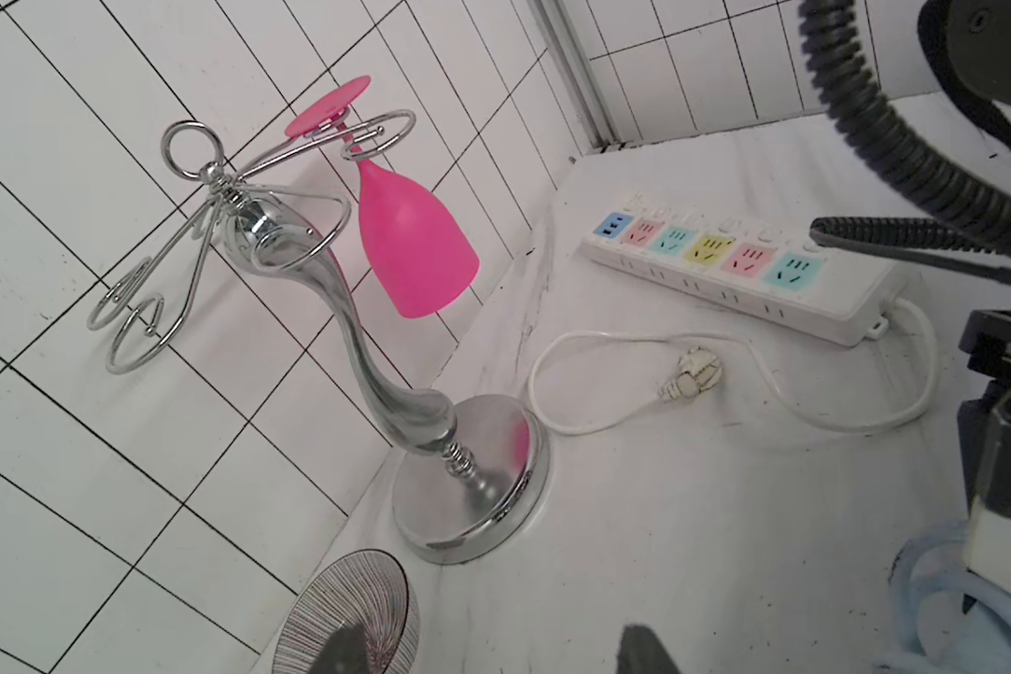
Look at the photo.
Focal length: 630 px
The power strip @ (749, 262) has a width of 0.079 m.
